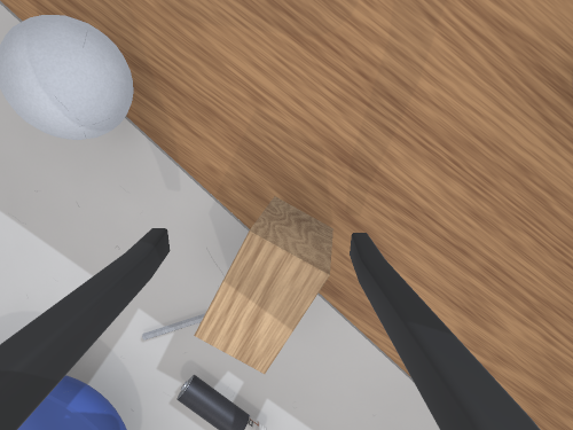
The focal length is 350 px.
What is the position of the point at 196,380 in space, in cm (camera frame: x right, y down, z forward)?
(-4.8, 8.7, 18.4)

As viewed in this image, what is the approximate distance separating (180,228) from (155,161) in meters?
0.033

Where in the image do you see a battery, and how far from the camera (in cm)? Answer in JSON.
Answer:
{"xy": [219, 409], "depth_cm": 18.1}

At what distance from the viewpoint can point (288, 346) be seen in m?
0.177

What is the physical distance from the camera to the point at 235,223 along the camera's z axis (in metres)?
0.161

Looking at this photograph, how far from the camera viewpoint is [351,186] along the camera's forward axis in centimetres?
15.0

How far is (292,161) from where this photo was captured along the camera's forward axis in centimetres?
15.1

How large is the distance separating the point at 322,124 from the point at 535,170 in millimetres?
86

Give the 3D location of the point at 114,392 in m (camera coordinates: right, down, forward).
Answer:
(-0.101, 0.104, 0.205)

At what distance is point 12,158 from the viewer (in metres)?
0.168

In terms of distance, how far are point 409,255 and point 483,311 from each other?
43 mm

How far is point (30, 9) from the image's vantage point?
14.8 cm

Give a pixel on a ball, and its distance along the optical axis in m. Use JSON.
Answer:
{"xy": [64, 77], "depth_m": 0.112}

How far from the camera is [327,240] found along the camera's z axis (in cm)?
13.8

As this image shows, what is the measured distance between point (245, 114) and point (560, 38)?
0.388 feet

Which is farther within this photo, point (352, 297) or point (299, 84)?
point (352, 297)

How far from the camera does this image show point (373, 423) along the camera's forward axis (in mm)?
183

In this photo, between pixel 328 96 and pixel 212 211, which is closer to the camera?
pixel 328 96

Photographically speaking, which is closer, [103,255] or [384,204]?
[384,204]

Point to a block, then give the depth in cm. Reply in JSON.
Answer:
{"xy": [268, 286], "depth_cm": 11.6}
